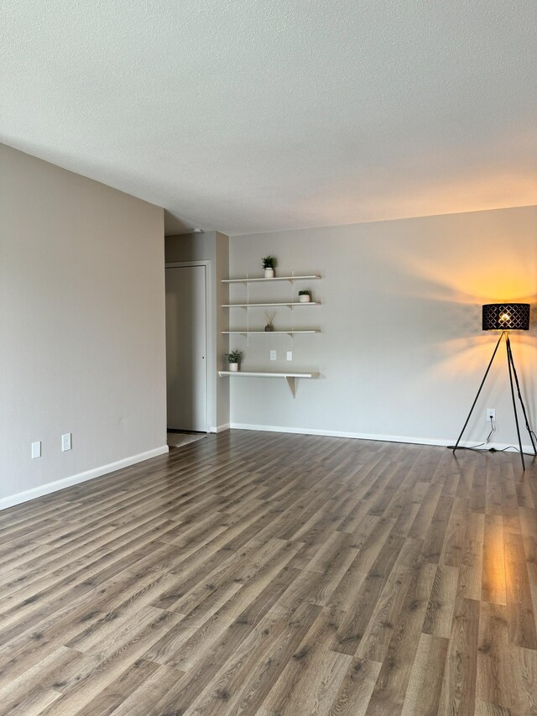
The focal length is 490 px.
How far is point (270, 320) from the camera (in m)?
6.21
